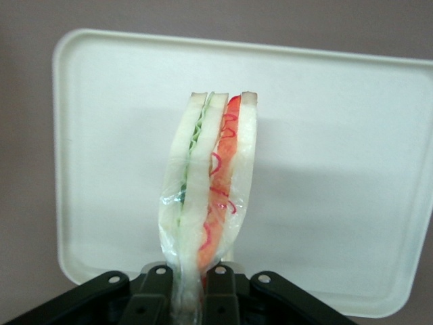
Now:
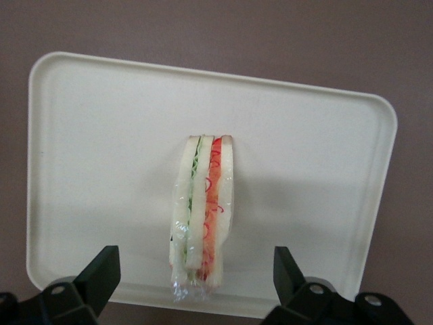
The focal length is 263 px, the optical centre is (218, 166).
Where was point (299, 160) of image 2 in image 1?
[346, 139]
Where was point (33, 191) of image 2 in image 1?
[62, 181]
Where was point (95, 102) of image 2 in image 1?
[123, 83]
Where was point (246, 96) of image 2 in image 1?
[287, 70]
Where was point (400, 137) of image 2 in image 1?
out of view
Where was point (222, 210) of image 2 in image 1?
moved
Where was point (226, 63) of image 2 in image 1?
[265, 34]
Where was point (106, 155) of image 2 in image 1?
[136, 140]
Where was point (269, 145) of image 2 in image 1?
[313, 124]
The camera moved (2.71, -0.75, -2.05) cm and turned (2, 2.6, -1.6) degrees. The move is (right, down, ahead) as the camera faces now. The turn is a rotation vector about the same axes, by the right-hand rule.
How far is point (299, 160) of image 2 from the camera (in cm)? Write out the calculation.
Match in image 1: (346, 139)
Lens distortion: small
Corrected for the turn = (346, 139) rotated by (-2, -2.6, 1.6) degrees = (332, 152)
Shift in x = 332 - 299 = 33 px
Pixels from centre = 332 - 218 = 114 px
Depth = (focal length * move right - pixels from centre * move ahead) / shift = (263 * 2.71 - 114 * (-2.05)) / 33 = (712.73 - (-233.7)) / 33 = 946.43 / 33 = 28.7 cm
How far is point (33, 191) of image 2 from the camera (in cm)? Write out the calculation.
Match in image 1: (62, 181)
Lens distortion: small
Corrected for the turn = (62, 181) rotated by (-2, -2.6, 1.6) degrees = (45, 186)
Shift in x = 45 - 33 = 12 px
Pixels from centre = 45 - 218 = -173 px
Depth = (focal length * move right - pixels from centre * move ahead) / shift = (263 * 2.71 - (-173) * (-2.05)) / 12 = (712.73 - 354.65) / 12 = 358.08 / 12 = 29.8 cm
